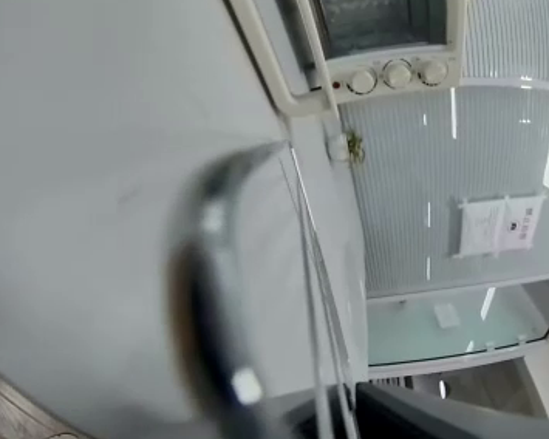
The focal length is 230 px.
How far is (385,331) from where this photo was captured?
1.809 meters

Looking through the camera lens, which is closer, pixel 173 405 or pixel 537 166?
pixel 173 405

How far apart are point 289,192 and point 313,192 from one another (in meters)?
0.100

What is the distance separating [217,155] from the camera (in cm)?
14.7

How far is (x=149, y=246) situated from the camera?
0.267 ft

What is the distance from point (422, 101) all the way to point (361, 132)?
0.270 metres

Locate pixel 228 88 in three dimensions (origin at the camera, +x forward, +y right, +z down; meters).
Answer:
(0.151, -0.033, -0.084)

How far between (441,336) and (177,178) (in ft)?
7.497

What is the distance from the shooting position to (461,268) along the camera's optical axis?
3.194 ft

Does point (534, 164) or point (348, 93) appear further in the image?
point (534, 164)

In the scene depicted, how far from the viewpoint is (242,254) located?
5.38 inches

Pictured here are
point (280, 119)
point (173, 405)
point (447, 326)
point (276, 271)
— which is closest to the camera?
point (173, 405)

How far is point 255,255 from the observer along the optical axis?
0.476 feet

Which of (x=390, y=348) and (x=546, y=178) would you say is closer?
(x=546, y=178)

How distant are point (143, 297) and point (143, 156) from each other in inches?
1.92

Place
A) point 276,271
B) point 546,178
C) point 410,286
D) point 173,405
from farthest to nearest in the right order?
point 410,286 → point 546,178 → point 276,271 → point 173,405

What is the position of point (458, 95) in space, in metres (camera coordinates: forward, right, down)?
(0.682, 0.648, -0.523)

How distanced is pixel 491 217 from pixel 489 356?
1.456 meters

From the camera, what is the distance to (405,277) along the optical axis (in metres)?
1.114

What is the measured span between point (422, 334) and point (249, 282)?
86.74 inches

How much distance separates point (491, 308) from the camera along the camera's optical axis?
1.408 metres

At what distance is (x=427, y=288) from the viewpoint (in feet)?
3.603

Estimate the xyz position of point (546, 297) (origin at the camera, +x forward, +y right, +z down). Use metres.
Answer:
(0.901, 2.002, 0.488)
